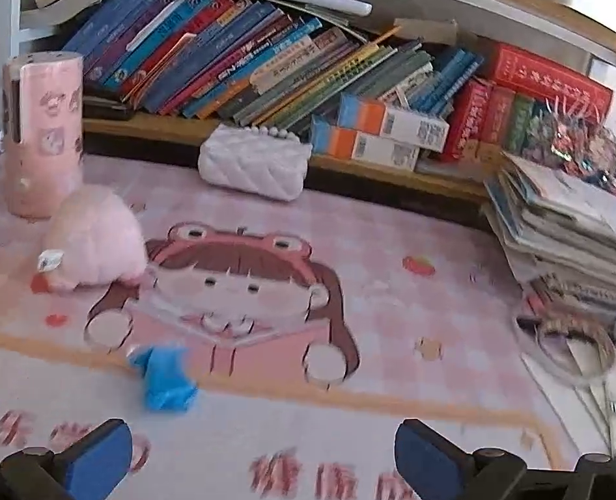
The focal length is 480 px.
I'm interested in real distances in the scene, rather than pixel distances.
The spot at <596, 184> and the spot at <508, 251> are 29.3 cm apart.
From the camera's viewpoint, the farther of the spot at <460, 91> and the spot at <508, 251> is the spot at <460, 91>.
The spot at <511, 433> and the spot at <596, 184> differ in depth, and the closer of them is the spot at <511, 433>.
Relative to the camera, the spot at <609, 195> sits at a depth of 50.7 cm.
Measured from the camera, the spot at <310, 84> is 64.8 cm away.
